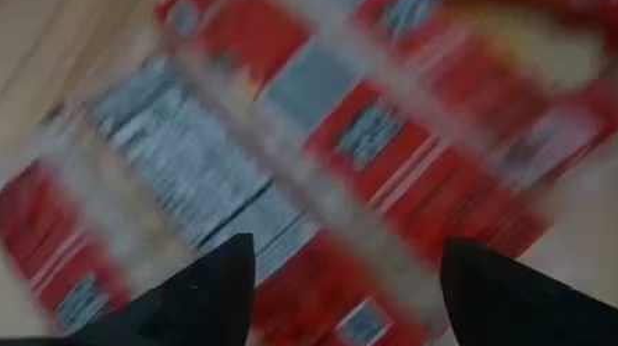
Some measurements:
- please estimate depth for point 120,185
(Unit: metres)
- 0.196 metres
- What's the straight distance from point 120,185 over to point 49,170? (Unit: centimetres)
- 3.3 centimetres
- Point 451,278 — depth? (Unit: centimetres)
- 9.6 centimetres
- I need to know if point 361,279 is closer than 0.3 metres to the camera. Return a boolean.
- True
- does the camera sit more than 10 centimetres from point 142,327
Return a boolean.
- False
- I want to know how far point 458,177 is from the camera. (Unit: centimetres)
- 16.0 centimetres
